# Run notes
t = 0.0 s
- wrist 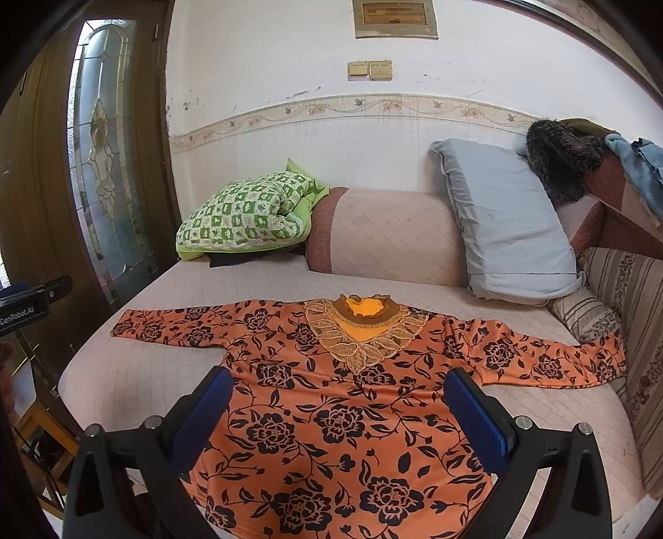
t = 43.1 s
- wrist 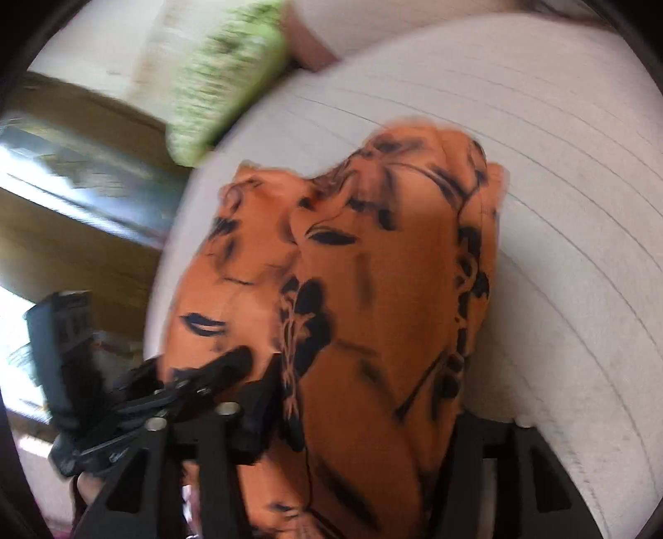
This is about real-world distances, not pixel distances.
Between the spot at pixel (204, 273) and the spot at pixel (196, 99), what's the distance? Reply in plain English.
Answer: Roughly 55.1 cm in a straight line.
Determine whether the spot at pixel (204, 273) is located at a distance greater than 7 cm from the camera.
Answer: yes
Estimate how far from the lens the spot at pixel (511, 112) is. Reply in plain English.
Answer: I'd estimate 12.4 cm.
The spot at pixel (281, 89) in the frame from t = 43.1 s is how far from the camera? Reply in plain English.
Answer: I'd say 46.5 cm.
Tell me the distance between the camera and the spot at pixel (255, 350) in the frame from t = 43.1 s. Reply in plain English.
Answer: The camera is 12.7 cm from the spot at pixel (255, 350) in the frame from t = 43.1 s.
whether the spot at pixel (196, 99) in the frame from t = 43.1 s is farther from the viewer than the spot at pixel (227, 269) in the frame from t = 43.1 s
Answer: yes
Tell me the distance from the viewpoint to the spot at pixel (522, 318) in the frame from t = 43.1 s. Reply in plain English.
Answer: The depth is 9.9 cm.
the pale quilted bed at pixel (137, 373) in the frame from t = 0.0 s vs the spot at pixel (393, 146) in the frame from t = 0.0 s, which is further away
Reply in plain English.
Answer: That would be the spot at pixel (393, 146) in the frame from t = 0.0 s.
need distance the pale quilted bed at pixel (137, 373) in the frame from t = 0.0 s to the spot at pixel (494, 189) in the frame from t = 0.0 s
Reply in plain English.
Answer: They're about 101.5 cm apart.
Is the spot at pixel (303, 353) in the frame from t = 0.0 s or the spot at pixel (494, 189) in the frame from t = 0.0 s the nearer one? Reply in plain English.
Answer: It looks like the spot at pixel (303, 353) in the frame from t = 0.0 s is nearer.
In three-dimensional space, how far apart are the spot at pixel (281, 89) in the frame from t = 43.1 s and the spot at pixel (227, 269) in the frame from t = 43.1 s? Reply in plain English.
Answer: Looks like 58.1 cm.
